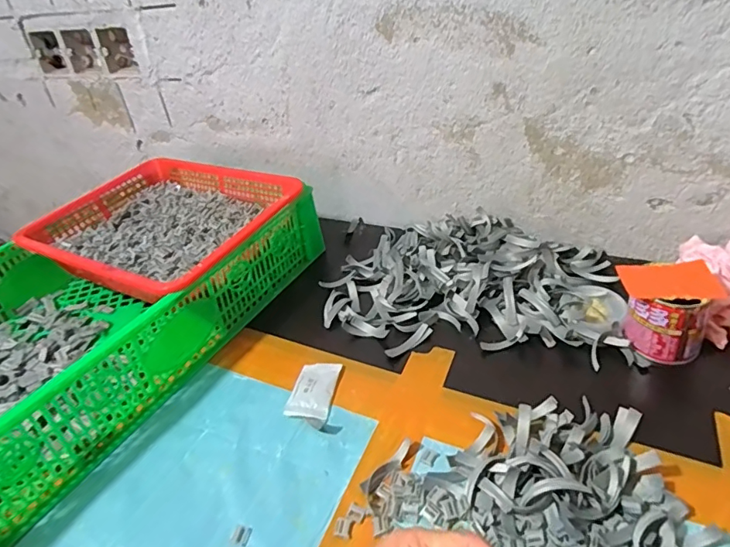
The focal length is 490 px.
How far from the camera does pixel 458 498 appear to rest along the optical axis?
1.258 feet

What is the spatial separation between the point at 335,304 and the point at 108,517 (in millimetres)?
277

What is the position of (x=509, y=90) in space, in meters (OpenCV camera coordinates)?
(0.167, -0.211, 0.537)

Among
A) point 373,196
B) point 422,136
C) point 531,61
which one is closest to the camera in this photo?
point 531,61

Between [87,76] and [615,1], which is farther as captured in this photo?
[87,76]

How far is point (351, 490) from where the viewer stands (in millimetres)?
407

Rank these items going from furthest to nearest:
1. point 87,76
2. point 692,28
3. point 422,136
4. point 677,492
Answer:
point 87,76 > point 422,136 > point 692,28 > point 677,492

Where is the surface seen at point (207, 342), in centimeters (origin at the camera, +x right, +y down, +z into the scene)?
(-16.9, 7.0, 55.7)

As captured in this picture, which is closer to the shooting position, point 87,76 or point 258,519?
point 258,519

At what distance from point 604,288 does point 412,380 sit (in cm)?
23.4

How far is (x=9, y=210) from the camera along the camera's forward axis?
1205 mm

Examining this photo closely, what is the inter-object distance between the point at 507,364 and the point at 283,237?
302mm

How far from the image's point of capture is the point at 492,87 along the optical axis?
542 mm

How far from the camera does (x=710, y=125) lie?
471mm

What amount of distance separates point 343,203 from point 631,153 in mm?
401

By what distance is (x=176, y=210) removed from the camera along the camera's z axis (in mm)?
691

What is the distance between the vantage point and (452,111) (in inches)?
22.88

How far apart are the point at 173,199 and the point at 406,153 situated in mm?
338

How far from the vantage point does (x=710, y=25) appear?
1.381 feet

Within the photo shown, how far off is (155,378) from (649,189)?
22.08 inches

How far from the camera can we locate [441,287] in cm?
56.6

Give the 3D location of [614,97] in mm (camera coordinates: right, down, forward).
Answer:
(267, -188, 494)

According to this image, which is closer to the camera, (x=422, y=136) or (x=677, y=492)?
(x=677, y=492)
